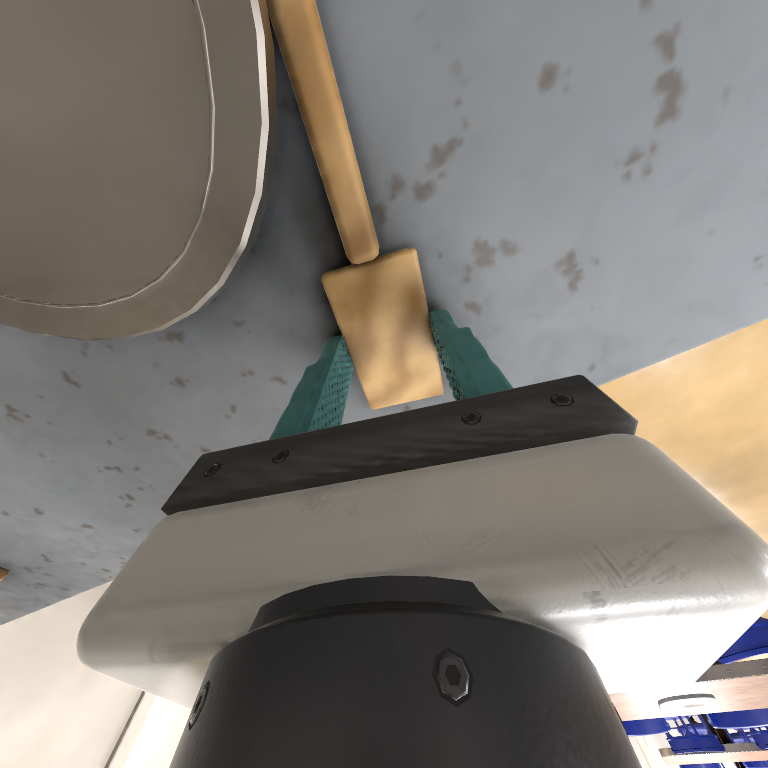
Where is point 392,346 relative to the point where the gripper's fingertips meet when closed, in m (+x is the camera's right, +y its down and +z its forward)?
(0.002, 0.004, -0.003)

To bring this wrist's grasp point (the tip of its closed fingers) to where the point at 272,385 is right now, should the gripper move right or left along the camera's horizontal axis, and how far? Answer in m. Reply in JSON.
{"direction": "left", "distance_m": 0.085}

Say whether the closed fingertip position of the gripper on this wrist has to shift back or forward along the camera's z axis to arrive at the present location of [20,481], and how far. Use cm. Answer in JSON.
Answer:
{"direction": "forward", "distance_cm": 8.2}

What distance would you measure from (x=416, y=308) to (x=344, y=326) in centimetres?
4.5

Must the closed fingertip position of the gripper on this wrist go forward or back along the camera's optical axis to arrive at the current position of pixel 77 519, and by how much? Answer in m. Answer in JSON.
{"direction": "forward", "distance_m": 0.115}

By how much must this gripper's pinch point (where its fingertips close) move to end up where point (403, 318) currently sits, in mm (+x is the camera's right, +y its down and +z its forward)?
(8, -11, -13)

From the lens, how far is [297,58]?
4.29 inches

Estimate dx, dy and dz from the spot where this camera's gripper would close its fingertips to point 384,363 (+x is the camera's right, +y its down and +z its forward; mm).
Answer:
(-3, 15, 4)

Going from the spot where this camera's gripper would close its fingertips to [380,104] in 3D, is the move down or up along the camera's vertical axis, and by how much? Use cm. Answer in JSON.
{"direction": "up", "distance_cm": 9.7}

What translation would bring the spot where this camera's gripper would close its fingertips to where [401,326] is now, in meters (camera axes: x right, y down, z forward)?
(0.007, -0.007, -0.010)

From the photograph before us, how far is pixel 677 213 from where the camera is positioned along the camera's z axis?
0.148 meters

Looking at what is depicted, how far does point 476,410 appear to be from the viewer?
0.229 ft

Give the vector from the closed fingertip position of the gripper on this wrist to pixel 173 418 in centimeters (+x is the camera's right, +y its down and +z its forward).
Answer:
(-17.1, 5.6, 4.0)

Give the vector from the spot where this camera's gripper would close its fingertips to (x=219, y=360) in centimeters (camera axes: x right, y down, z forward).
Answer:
(-11.8, 1.2, 1.2)

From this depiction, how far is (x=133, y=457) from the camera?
248mm

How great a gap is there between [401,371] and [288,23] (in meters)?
0.159

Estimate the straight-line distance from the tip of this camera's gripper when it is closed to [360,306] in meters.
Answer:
0.030

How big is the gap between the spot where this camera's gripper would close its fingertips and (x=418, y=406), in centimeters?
6.1

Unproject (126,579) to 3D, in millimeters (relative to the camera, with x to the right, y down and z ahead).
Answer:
(-50, 38, 55)

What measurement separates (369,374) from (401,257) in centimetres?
7.6
